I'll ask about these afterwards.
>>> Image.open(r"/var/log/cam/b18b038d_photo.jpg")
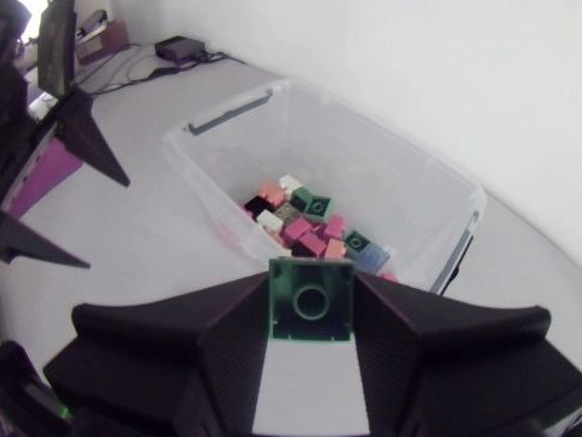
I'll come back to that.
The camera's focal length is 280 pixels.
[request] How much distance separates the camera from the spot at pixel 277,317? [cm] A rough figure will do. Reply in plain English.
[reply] Depth: 11 cm.
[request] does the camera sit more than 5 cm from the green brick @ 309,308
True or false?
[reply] true
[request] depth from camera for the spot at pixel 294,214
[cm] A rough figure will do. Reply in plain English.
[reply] Looks like 38 cm.
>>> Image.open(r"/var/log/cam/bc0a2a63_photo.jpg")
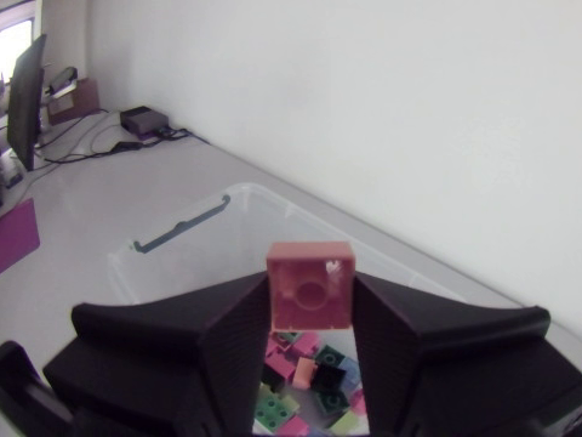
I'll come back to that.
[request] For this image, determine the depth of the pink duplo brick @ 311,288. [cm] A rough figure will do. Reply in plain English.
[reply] I'd say 10 cm.
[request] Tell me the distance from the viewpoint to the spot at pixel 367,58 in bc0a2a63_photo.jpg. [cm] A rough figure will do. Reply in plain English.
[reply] The depth is 41 cm.
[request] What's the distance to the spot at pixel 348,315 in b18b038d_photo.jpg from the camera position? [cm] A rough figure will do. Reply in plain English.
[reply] 10 cm, roughly.
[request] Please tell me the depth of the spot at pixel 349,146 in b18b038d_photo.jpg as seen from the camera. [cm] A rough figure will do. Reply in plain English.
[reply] Maybe 31 cm.
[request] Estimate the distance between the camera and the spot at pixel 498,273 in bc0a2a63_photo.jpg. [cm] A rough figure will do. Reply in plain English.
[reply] 42 cm, roughly.
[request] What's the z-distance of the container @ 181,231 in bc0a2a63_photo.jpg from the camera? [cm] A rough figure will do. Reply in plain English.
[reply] About 27 cm.
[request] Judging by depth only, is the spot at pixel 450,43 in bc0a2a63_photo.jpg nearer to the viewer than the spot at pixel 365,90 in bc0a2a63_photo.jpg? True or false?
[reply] true
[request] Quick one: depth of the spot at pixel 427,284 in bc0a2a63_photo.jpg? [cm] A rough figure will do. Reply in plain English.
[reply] The depth is 22 cm.
